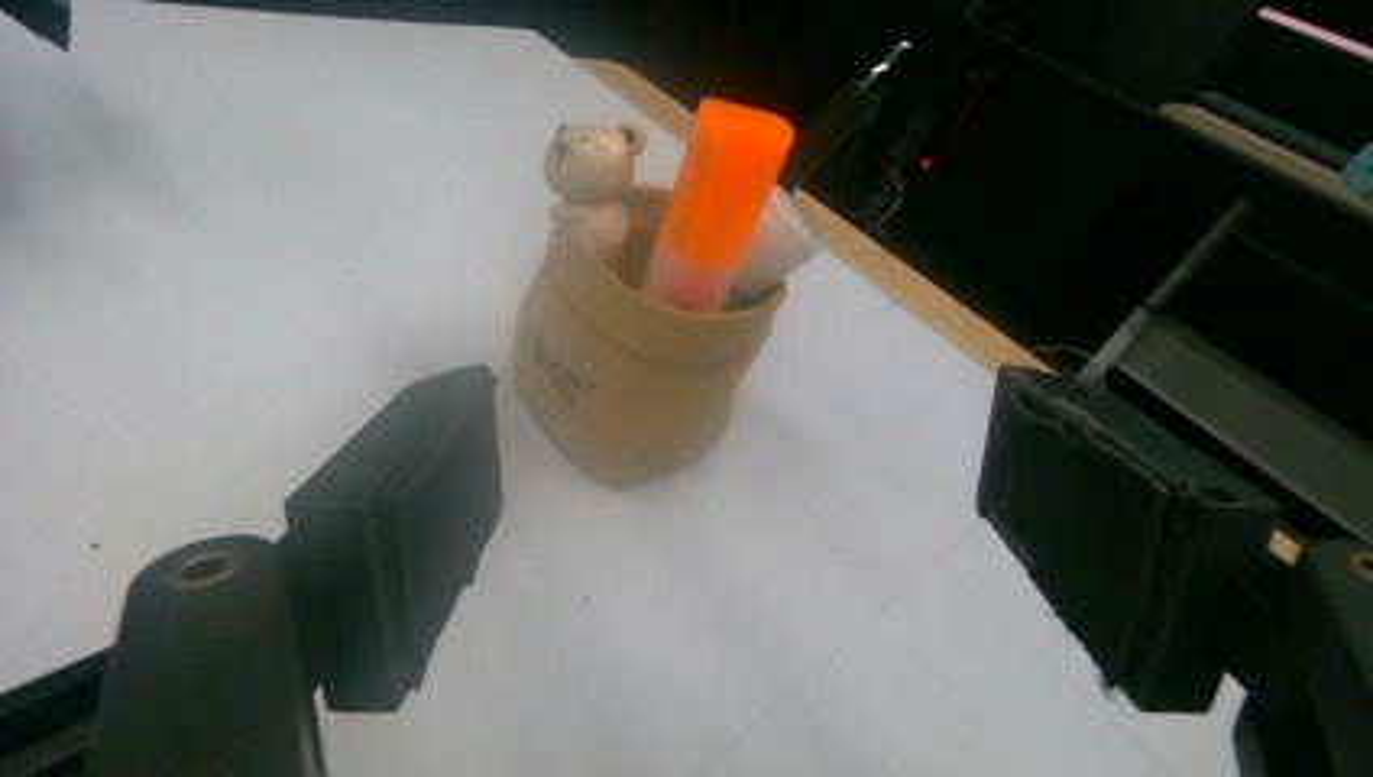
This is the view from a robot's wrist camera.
(1) Find the depth of the orange highlighter. Use inches. Round it. Answer in a sentence.
Solution: In camera coordinates, the orange highlighter has a depth of 7 in.
(2) For a two-finger grasp, how wide is the orange highlighter, in inches? Round it. Answer in a sentence.
Solution: The estimated width of the orange highlighter is 1 in.
(3) Report the longest visible dimension of the orange highlighter. Use inches. Round it. Answer in a sentence.
Solution: The physical length of the orange highlighter comes to roughly 2 in.
(4) Give the depth of the tan cup relative to the camera. Use inches. Round it. Answer in a sentence.
Solution: The depth of the tan cup is 8 in.
